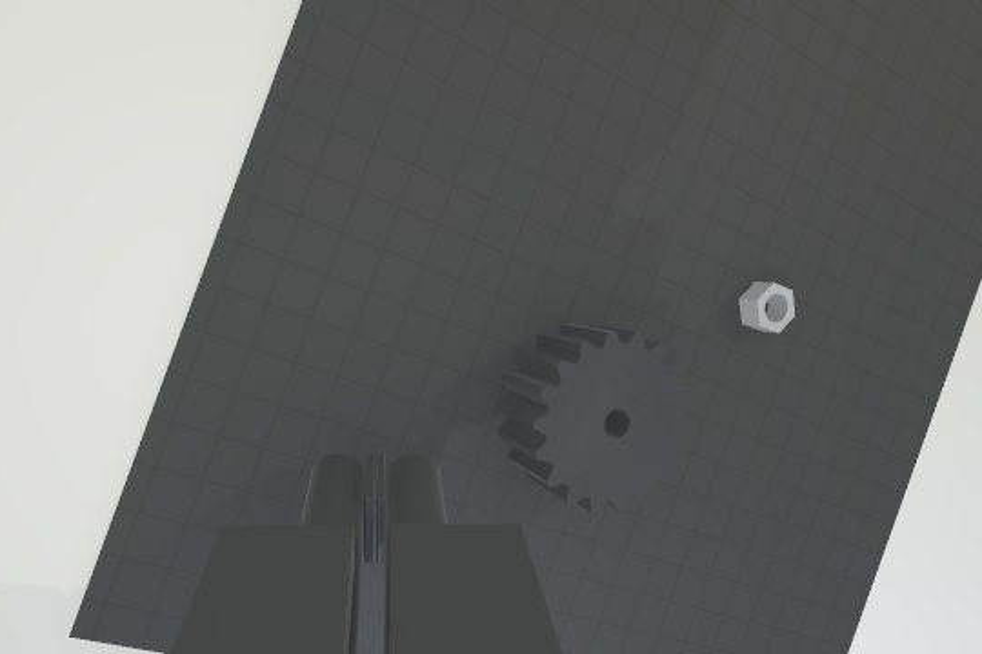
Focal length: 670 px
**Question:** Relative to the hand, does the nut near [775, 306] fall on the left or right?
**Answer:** Right, that's it.

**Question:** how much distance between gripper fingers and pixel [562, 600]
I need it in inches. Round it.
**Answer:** 3 in.

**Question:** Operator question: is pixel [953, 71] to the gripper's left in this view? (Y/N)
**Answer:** N.

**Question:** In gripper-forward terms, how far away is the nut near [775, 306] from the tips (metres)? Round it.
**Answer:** 0.05 m along the approach axis.

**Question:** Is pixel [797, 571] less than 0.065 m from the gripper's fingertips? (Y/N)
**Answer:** N.

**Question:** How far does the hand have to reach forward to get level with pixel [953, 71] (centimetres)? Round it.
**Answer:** I'd say 8 cm.

